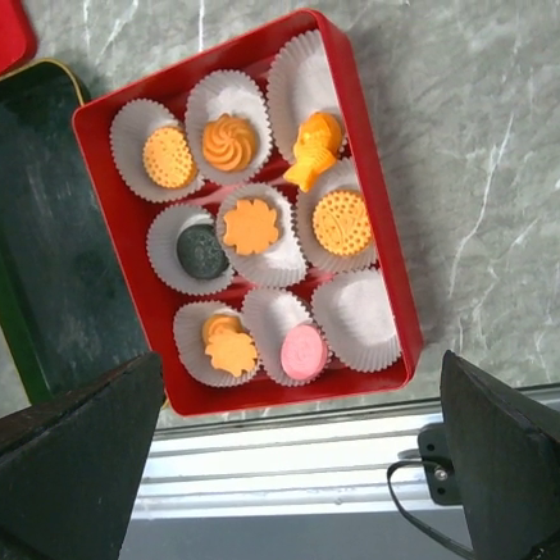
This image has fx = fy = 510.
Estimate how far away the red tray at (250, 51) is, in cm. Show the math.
Real size ≈ 25.1 cm
Edges: (201, 54), (319, 399)
Size in the image = √((319 − 201)² + (399 − 54)²) = 365 px
Distance = focal length × real size ÷ size in the image = 510 × 25.1 ÷ 365 = 35.1 cm
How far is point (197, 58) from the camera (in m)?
0.326
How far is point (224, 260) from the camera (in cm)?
40.9
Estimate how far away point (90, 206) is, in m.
0.450
